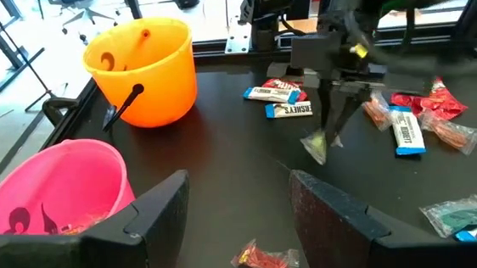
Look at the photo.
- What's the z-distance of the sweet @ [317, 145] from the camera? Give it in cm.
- about 34.6 cm
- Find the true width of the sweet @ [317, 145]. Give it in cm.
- about 2.5 cm
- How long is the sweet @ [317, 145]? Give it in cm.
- about 3.9 cm
